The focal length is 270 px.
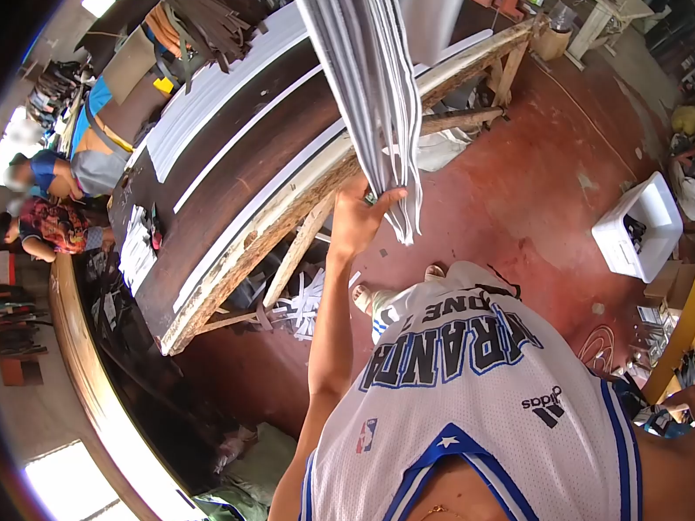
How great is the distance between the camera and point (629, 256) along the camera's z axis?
0.810 meters

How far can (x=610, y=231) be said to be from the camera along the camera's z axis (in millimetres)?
913

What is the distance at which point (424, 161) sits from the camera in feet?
4.170

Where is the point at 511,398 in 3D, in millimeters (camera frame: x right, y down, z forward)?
(129, 114, 167)

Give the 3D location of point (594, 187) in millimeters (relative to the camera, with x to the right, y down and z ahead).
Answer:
(1555, -485, 1135)

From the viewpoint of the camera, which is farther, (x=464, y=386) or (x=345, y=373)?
(x=345, y=373)

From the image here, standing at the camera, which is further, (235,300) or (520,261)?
(235,300)

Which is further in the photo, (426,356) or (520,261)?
(520,261)

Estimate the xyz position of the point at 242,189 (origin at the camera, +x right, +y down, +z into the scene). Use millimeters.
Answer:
(-286, -187, 667)

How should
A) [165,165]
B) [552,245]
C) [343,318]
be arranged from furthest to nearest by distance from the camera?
[552,245] → [165,165] → [343,318]

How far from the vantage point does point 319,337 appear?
1.280ft

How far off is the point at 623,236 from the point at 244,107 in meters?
1.728

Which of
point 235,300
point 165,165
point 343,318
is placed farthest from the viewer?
point 235,300

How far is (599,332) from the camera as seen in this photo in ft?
3.500

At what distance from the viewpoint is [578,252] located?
1.149 metres

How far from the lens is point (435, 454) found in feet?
0.500

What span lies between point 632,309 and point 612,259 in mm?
519

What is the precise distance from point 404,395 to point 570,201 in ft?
5.369

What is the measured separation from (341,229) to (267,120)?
52.4cm

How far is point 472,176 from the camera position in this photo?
4.300 ft

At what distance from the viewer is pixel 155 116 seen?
73.5 centimetres

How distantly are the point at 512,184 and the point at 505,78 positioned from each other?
23.86 inches

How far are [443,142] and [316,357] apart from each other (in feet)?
3.865
